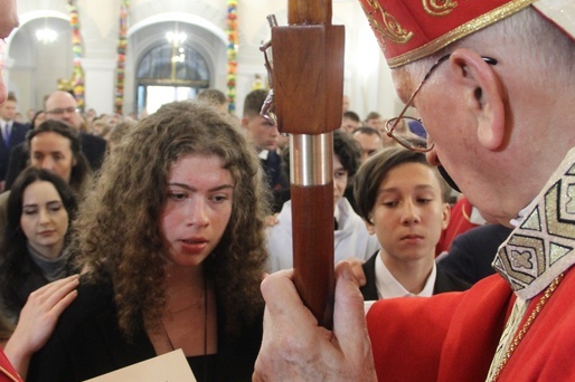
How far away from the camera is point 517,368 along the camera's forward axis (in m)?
1.02

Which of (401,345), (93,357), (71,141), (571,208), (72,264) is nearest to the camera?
(571,208)

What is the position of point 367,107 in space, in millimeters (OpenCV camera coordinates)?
(1784, -1859, 16234)

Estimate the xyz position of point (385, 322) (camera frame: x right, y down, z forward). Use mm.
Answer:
(211, 283, 1573)

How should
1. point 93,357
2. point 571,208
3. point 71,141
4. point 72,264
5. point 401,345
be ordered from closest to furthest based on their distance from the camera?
point 571,208
point 401,345
point 93,357
point 72,264
point 71,141

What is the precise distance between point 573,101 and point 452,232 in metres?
3.12

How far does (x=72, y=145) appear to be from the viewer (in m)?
4.39

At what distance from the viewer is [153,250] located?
6.73ft

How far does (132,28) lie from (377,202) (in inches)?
613

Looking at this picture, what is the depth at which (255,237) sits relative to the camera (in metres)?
2.24

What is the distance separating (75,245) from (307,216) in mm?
1996

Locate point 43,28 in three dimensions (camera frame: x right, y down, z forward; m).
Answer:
(-6.54, -4.36, 19.57)

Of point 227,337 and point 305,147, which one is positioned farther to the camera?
point 227,337

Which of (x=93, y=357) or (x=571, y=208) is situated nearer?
(x=571, y=208)

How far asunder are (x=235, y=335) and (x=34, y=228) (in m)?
1.62

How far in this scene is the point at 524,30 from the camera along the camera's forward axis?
1039 millimetres

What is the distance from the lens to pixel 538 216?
1032mm

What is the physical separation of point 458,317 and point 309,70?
25.4 inches

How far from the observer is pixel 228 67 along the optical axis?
17431 mm

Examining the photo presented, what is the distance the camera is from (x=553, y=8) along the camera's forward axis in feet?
3.34

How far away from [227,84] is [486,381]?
1695 centimetres

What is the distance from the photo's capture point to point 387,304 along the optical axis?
162 centimetres

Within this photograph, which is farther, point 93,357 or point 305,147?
point 93,357
